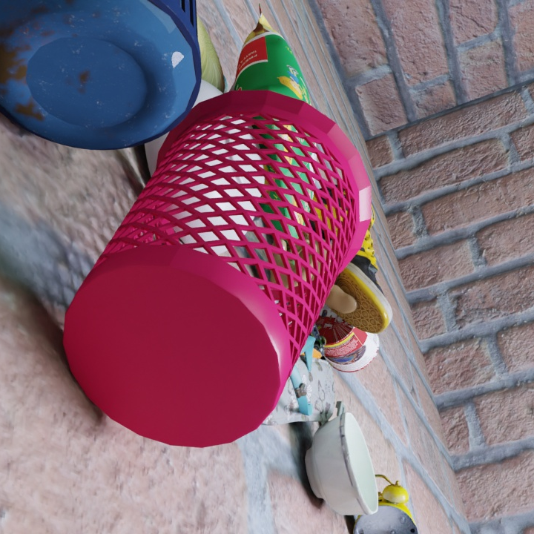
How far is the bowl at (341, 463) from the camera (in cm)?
78.3
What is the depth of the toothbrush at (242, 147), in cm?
86.9
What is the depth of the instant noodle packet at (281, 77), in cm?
79.0
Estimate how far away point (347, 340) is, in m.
0.947
